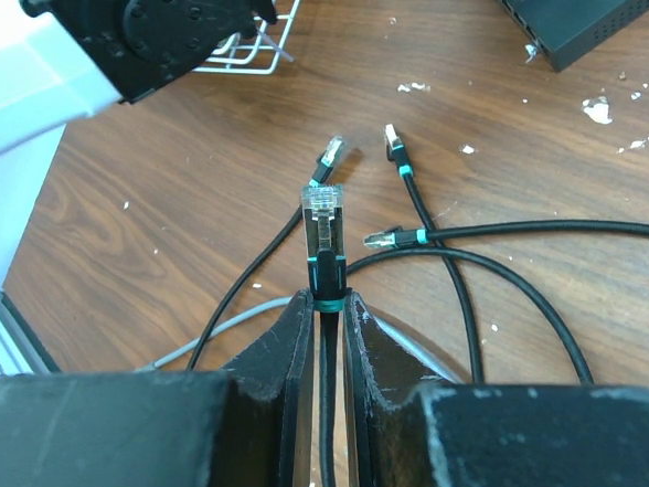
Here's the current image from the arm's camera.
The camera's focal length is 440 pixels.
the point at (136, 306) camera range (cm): 46.6
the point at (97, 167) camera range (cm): 56.1
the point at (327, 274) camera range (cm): 13.0
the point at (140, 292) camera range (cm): 46.6
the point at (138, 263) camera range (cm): 47.7
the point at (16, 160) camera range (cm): 61.9
